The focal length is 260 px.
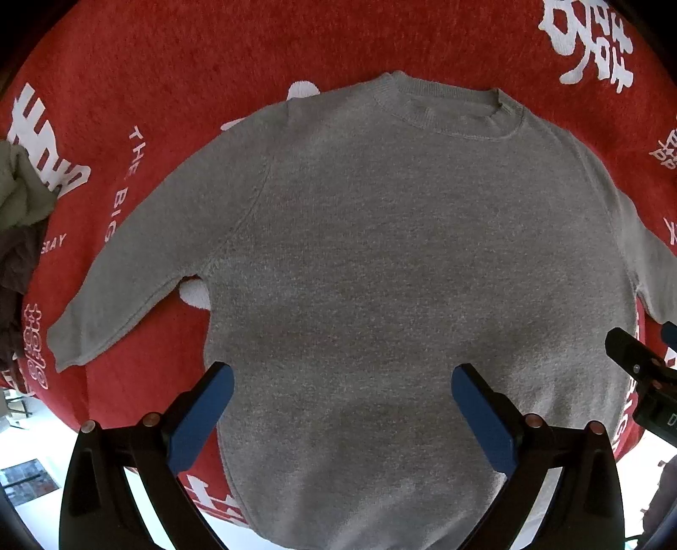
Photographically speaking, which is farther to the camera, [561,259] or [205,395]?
[561,259]

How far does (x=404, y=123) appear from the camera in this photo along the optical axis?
0.580 feet

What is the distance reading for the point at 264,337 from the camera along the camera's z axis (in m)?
0.15

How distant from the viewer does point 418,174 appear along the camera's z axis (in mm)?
165

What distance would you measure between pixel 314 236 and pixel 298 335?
64 millimetres

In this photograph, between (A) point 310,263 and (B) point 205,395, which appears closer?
(B) point 205,395

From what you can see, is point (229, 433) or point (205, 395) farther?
point (229, 433)

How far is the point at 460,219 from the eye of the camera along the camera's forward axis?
0.16 metres

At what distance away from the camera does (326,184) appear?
0.570 ft

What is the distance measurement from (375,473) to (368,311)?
10.1cm

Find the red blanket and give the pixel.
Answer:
(169, 64)

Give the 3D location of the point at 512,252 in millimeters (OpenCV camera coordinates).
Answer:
(117, -24, 146)

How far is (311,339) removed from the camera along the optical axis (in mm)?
150

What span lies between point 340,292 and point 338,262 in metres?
0.02

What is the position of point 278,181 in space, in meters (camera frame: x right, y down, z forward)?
(-0.045, -0.080, 0.180)

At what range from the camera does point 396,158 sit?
0.557 feet

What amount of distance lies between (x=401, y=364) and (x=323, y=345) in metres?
0.05

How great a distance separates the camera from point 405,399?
0.449ft
